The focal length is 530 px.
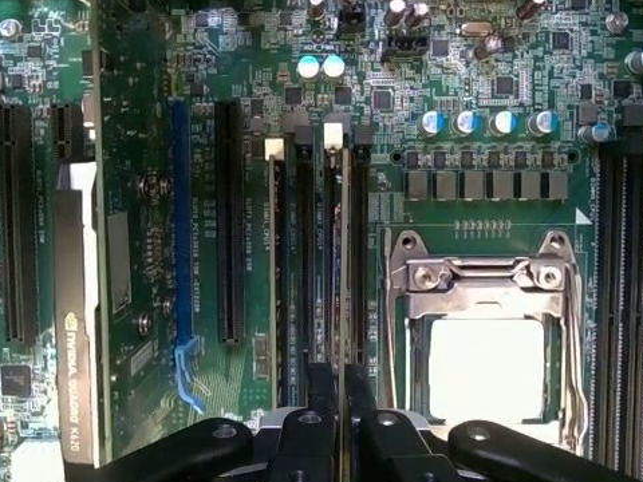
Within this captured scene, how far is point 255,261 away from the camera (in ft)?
0.667

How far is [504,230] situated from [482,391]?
6.1cm

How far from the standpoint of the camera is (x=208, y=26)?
194 mm

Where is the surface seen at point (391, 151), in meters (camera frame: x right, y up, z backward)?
(0.026, 0.034, -0.199)

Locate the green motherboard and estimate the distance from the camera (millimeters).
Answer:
(472, 67), 197 millimeters

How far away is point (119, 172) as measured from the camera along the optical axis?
5.47 inches

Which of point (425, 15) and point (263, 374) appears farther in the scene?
point (263, 374)

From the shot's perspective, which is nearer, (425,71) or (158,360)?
(158,360)

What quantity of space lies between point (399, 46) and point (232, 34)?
0.063 meters

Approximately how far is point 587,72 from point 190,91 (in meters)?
0.150

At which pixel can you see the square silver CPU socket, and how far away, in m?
(488,342), 0.201 m

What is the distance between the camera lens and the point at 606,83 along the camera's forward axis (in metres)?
0.199

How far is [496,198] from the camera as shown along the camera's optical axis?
196mm

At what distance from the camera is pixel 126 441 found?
145 millimetres

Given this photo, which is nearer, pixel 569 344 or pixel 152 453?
pixel 152 453

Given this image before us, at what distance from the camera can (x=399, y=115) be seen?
7.81 inches

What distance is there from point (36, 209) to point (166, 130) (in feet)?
0.212

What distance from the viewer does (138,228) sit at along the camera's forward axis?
153 millimetres

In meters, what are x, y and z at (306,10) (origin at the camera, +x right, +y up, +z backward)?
(-0.006, 0.087, -0.194)
